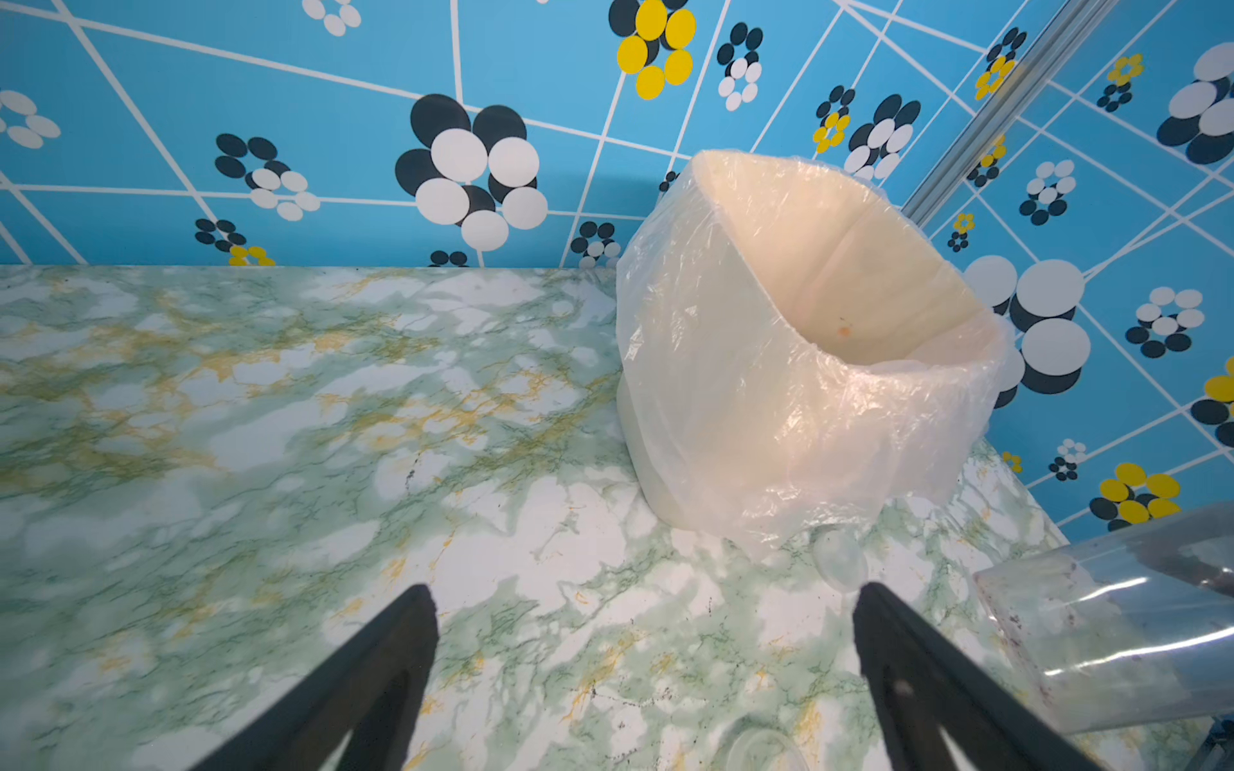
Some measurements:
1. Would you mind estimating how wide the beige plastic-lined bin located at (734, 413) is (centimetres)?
25.1 centimetres.
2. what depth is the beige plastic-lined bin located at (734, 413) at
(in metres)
0.242 metres.
